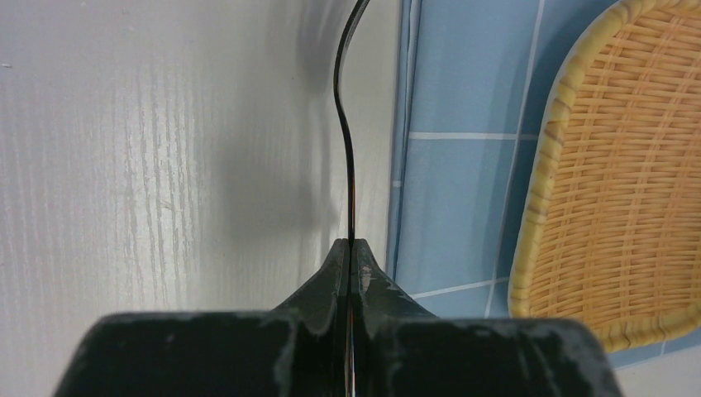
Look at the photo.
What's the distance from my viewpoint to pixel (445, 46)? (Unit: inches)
Approx. 6.0 in
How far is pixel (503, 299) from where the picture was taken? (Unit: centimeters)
Approx. 20.8 cm
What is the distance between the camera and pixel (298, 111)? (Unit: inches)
Approx. 5.7 in
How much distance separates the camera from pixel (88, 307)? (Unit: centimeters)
Approx. 14.0 cm
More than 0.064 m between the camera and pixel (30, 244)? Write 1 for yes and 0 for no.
1
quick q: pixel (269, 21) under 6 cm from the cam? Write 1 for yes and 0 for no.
0
